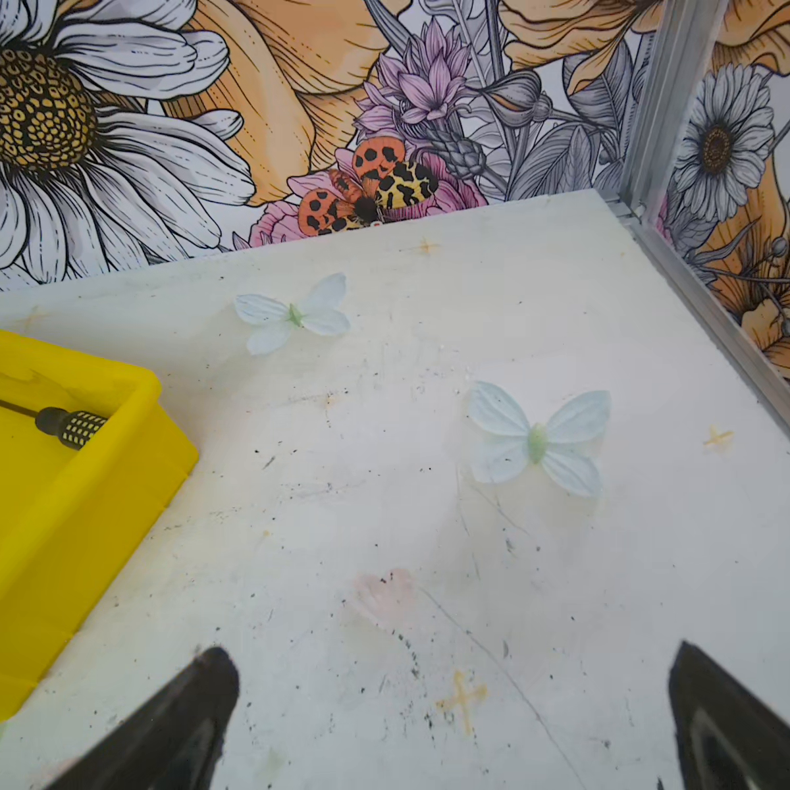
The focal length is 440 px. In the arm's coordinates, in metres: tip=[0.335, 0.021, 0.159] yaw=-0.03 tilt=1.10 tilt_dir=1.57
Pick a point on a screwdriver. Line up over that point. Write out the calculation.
Screwdriver: at (74, 426)
Spot straight below the gripper: (464, 724)
Error right in the picture ~ -0.257 m
Error up in the picture ~ 0.158 m
Picture right, in the arm's axes = (cos(yaw), sin(yaw)) = (cos(-0.03), sin(-0.03)) = (1.000, -0.030)
Picture up, in the arm's axes = (-sin(yaw), cos(yaw)) = (0.030, 1.000)
Move = error right * picture right + error up * picture up = -0.257 * (1.000, -0.030) + 0.158 * (0.030, 1.000) = (-0.252, 0.166) m
Target = tip + move = (0.335, 0.021) + (-0.252, 0.166) = (0.083, 0.187) m
Length of the move = sqrt((-0.252)**2 + 0.166**2) = 0.302 m
Lined up already (within 0.02 m)? 0.302 >= 0.02, so no
